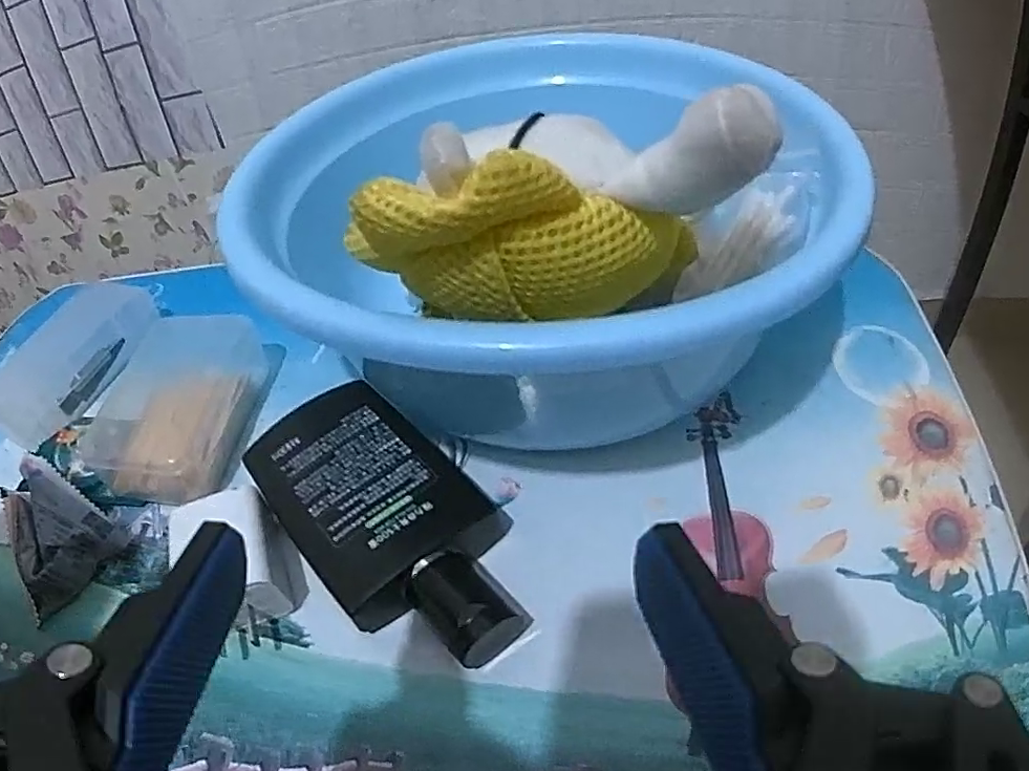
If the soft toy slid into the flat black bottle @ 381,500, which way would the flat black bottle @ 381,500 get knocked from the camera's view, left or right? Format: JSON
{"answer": "left"}
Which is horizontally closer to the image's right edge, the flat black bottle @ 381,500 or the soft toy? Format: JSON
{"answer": "the soft toy"}
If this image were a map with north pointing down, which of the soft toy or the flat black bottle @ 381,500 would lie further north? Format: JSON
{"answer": "the flat black bottle"}
